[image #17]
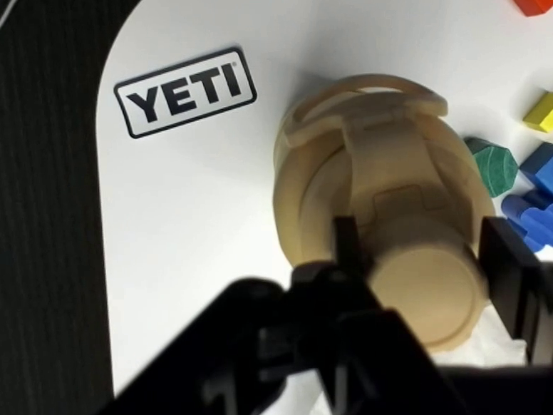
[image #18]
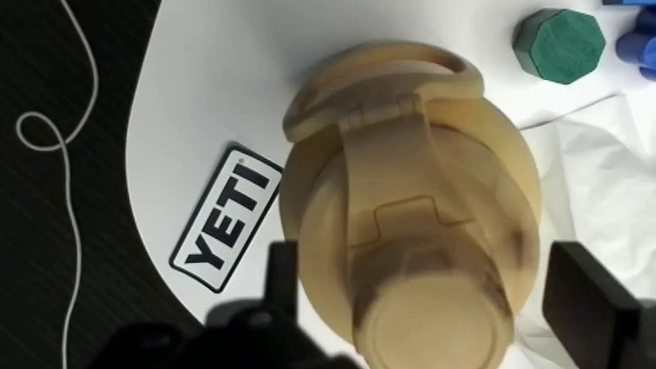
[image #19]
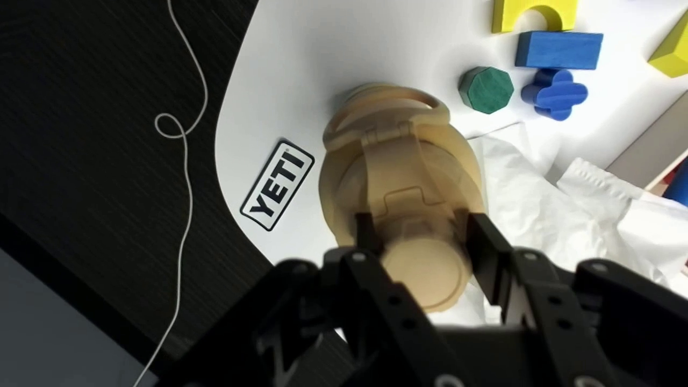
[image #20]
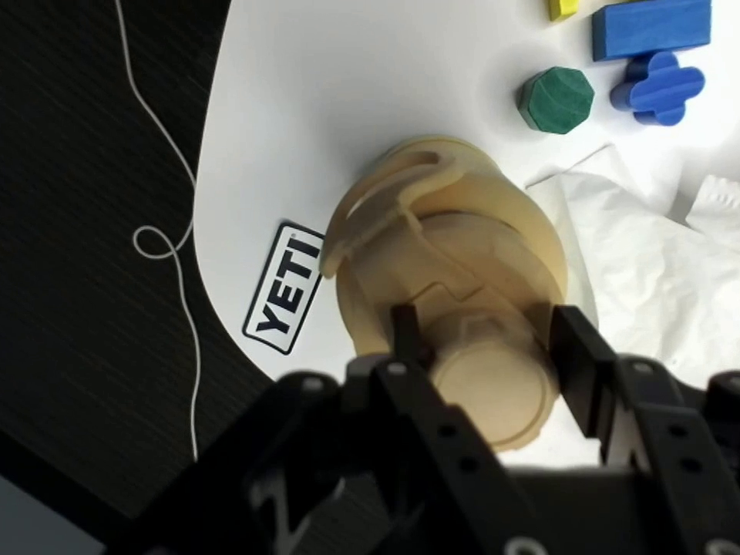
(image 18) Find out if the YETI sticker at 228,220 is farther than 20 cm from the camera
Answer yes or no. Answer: yes
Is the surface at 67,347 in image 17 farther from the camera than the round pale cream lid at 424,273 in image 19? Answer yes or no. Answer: yes
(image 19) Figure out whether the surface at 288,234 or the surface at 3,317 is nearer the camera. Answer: the surface at 288,234
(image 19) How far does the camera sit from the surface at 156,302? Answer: 153.6 cm
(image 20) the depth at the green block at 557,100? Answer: 34.2 cm
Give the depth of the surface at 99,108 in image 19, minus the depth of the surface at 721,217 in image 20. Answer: 91.8 cm
